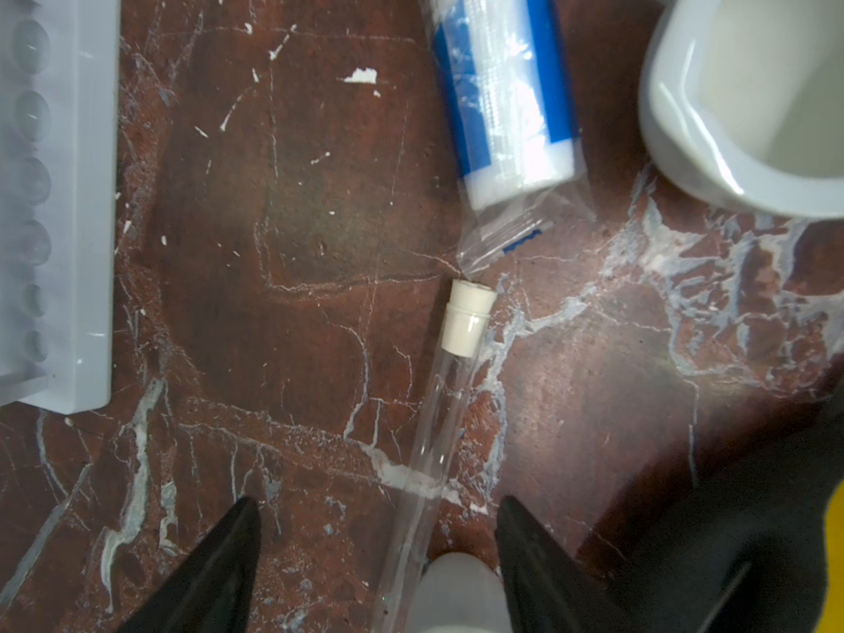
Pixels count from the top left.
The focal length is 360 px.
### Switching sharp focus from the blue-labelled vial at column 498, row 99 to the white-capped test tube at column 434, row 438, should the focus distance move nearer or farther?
Farther.

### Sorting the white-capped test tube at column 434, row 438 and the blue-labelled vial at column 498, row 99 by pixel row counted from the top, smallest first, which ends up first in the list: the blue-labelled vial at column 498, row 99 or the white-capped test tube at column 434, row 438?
The blue-labelled vial.

